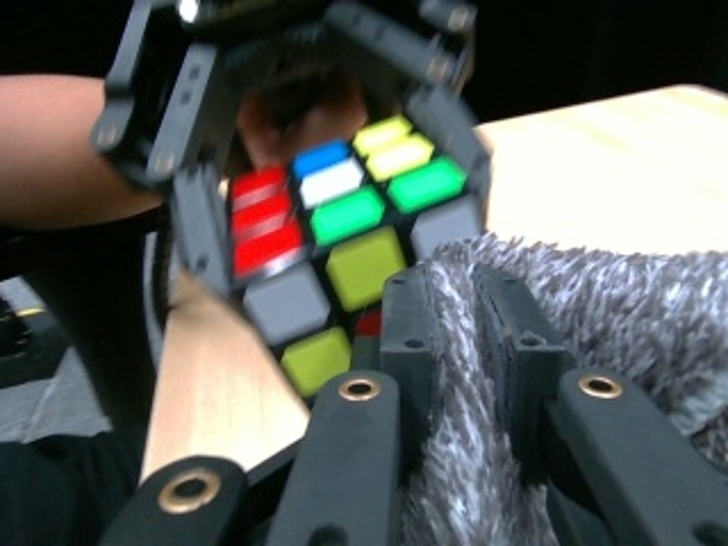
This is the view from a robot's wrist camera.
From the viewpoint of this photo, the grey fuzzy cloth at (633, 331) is 7.8 cm away.
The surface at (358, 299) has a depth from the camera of 11.3 cm.
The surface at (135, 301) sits 45.6 cm from the camera.
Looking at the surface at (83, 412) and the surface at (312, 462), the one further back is the surface at (83, 412).
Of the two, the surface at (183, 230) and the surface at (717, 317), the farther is the surface at (183, 230).
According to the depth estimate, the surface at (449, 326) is 8.5 cm from the camera.
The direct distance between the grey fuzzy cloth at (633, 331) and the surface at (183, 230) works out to 9.9 cm.
